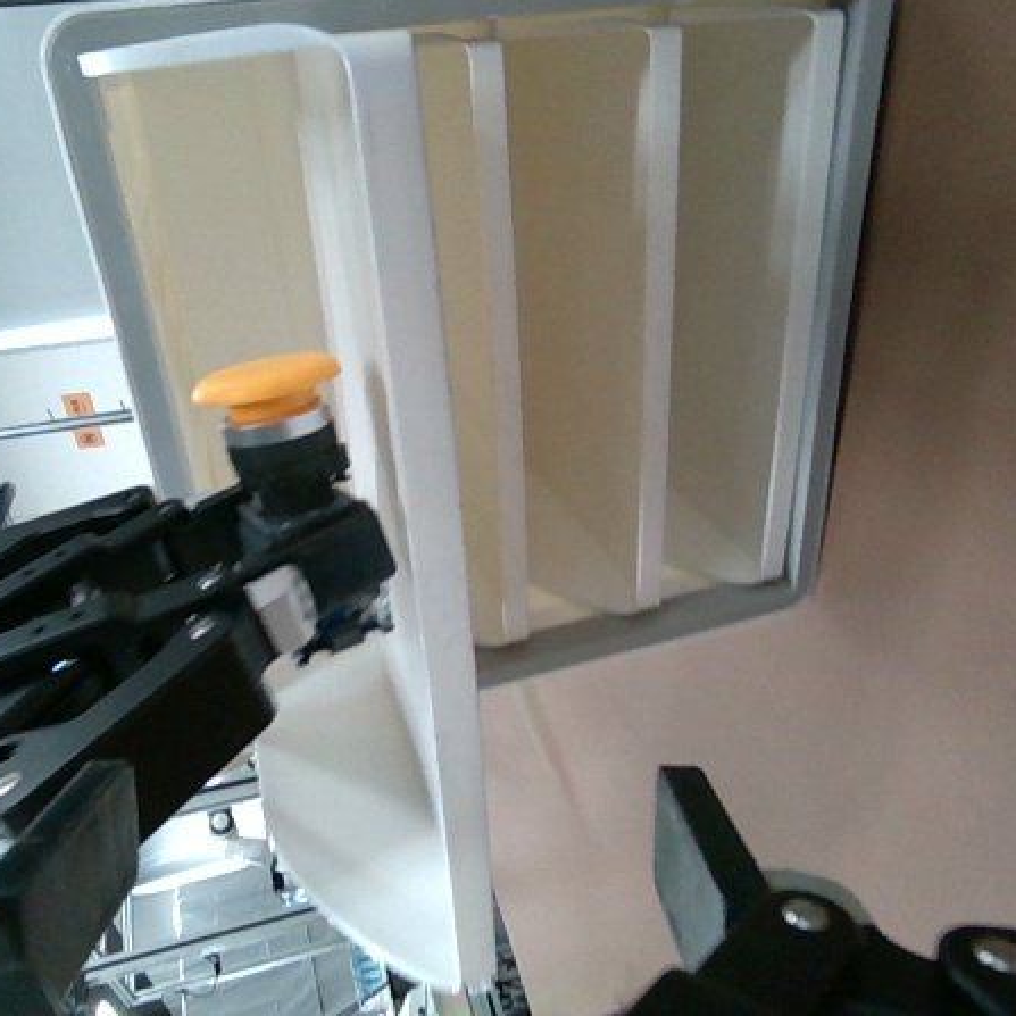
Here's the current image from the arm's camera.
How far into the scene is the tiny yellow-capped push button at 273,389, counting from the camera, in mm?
The distance between the lens and the tiny yellow-capped push button at 273,389 is 244 millimeters.
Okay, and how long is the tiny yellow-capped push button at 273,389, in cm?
The estimate for the length of the tiny yellow-capped push button at 273,389 is 4 centimeters.
